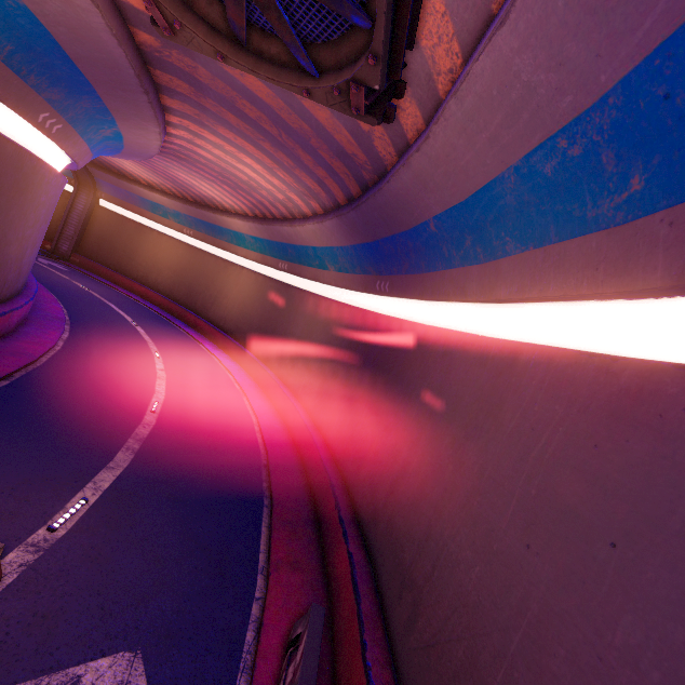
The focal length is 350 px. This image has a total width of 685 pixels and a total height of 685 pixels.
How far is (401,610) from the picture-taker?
6.70 m

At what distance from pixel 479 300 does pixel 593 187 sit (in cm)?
374

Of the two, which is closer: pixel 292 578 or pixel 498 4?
pixel 498 4

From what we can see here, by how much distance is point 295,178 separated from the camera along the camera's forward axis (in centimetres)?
1637

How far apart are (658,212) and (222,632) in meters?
9.98

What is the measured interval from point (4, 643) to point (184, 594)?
284 centimetres

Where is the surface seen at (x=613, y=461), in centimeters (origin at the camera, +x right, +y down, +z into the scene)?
(309, 136, 393)

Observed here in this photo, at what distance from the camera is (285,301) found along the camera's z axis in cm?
2674

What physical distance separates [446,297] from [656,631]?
8035 millimetres

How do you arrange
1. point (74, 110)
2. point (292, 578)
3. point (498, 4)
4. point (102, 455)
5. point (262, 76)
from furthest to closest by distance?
1. point (74, 110)
2. point (102, 455)
3. point (292, 578)
4. point (262, 76)
5. point (498, 4)

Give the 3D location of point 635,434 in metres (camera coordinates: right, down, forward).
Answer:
(3.24, 1.02, 3.80)

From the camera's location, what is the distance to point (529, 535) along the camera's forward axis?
4646 millimetres

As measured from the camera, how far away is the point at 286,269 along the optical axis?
27.2 meters

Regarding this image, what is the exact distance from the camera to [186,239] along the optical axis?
38.4m

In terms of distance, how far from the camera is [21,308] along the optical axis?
52.1 feet

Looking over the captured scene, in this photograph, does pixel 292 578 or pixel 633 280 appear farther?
pixel 292 578

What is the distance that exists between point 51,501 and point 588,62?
41.8ft

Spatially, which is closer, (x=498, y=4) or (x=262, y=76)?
(x=498, y=4)

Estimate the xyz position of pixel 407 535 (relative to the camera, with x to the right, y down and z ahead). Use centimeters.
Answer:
(145, 427, 764)

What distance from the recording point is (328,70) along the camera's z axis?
23.3 feet

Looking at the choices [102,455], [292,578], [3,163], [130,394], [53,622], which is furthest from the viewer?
[130,394]

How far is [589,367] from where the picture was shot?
4796mm

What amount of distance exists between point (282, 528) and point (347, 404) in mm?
5725
